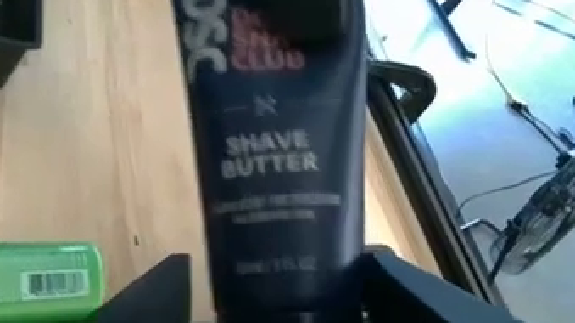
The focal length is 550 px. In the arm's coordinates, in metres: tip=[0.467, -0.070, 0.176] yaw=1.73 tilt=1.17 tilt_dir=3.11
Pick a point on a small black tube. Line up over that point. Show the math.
Small black tube: at (275, 90)
Spot straight below the gripper: (287, 270)
Offset right in the image ~ -0.018 m
Offset up in the image ~ 0.012 m
Image right, in the arm's axes = (cos(yaw), sin(yaw)) = (cos(1.73), sin(1.73)) = (-0.159, 0.987)
Image up, in the arm's axes = (-sin(yaw), cos(yaw)) = (-0.987, -0.159)
Move = offset right * image right + offset up * image up = -0.018 * (-0.159, 0.987) + 0.012 * (-0.987, -0.159) = (-0.009, -0.020) m
Target = tip + move = (0.467, -0.070) + (-0.009, -0.020) = (0.458, -0.090) m
Distance to move = sqrt((-0.009)**2 + (-0.020)**2) = 0.022 m
Lined up before the move (within 0.02 m)? 0.022 >= 0.02, so no
